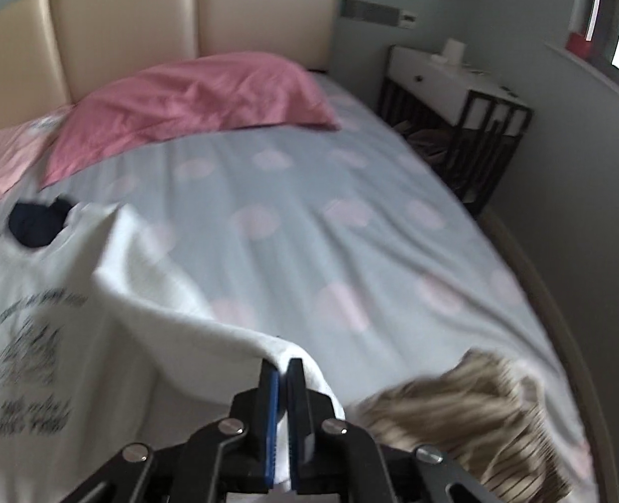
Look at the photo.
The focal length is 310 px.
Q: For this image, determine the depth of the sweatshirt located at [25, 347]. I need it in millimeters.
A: 261 mm
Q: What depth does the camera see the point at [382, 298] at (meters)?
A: 0.38 m
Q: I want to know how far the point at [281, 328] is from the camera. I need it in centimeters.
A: 34 cm
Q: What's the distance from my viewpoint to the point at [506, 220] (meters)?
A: 1.18 m
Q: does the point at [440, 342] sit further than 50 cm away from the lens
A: no
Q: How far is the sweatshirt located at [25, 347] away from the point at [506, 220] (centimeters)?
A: 160 cm
